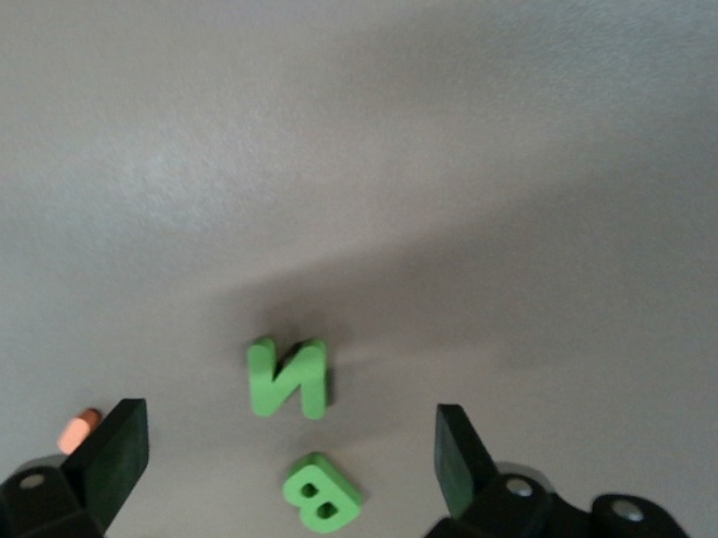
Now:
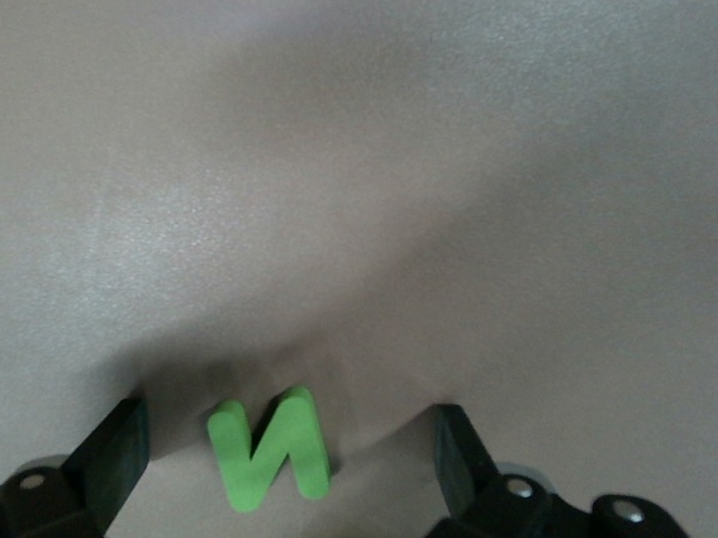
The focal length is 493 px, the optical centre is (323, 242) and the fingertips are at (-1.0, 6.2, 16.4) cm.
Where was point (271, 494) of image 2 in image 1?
[282, 409]
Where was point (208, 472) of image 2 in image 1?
[240, 383]
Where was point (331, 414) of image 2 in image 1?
[337, 364]
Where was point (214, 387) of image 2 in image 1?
[256, 325]
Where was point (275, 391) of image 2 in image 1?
[299, 338]
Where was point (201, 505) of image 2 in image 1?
[230, 405]
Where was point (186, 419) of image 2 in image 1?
[231, 342]
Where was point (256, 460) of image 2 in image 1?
[277, 383]
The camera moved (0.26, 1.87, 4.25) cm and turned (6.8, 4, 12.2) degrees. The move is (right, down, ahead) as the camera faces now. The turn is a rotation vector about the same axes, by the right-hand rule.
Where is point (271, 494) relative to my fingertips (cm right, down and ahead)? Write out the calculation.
Same point in image 1: (282, 409)
Lens distortion: small, but the parallax is too slight for a reliable depth
Estimated depth ~ 15.0 cm
Right of the camera = (x - centre x) * depth / focal length = (271 - 323) * 15.0 / 493 = -1.6 cm
Down from the camera = (y - centre y) * depth / focal length = (494 - 242) * 15.0 / 493 = 7.7 cm
Offset = (right, down, depth) - fingertips = (-1.6, 7.7, 15.0) - (-1.0, 6.2, 16.4) = (-0.6, 1.5, -1.4) cm
Between the fingers? maybe
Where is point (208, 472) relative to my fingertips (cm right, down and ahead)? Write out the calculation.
Same point in image 1: (240, 383)
Lens distortion: small
Without the rotation = (240, 383) rotated by (-6.8, -4, -12.2) degrees = (240, 470)
Disparity in x = 240 - 208 = 32 px
Pixels from centre = 240 - 323 = -83 px
Depth = (focal length * move right - pixels from centre * move ahead) / disparity = (493 * 0.26 - (-83) * 4.25) / 32 = (128.18 - (-352.75)) / 32 = 480.93 / 32 = 15.0 cm
Right of the camera = (x - centre x) * depth / focal length = (208 - 323) * 15.0 / 493 = -3.5 cm
Down from the camera = (y - centre y) * depth / focal length = (472 - 242) * 15.0 / 493 = 7.0 cm
Offset = (right, down, depth) - fingertips = (-3.5, 7.0, 15.0) - (-1.0, 6.2, 16.4) = (-2.5, 0.8, -1.4) cm
Between the fingers? maybe
